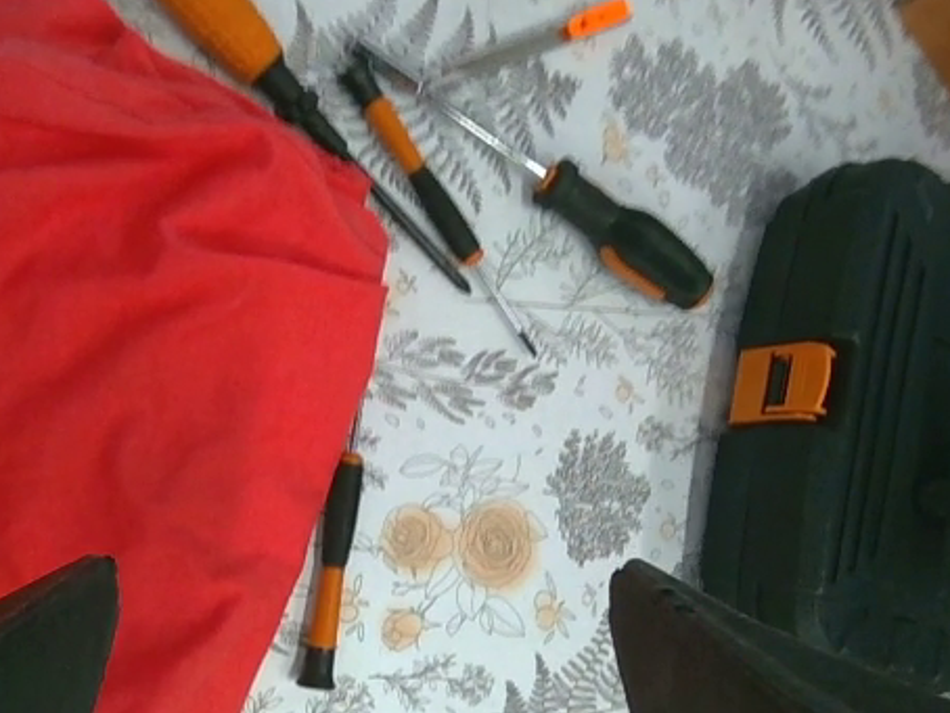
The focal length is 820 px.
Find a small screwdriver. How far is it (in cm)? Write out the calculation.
Location: (344, 492)
Endpoints: (314, 688), (351, 428)
Size in the image = √((351 − 314)² + (688 − 428)²) = 263 px
True size ≈ 10.5 cm
Depth = focal length × true size / size in the image = 820 × 10.5 / 263 = 32.7 cm
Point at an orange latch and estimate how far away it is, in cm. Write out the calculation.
Location: (781, 387)
Endpoints: (735, 385), (829, 380)
Size in the image = √((829 − 735)² + (385 − 380)²) = 94 px
True size ≈ 4.4 cm
Depth = focal length × true size / size in the image = 820 × 4.4 / 94 = 38.4 cm
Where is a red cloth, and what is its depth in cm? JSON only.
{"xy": [32, 325], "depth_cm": 25.7}
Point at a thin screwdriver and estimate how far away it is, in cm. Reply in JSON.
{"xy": [641, 251], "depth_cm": 36.3}
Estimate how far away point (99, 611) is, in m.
0.14
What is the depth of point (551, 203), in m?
0.36
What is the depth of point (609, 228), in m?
0.36
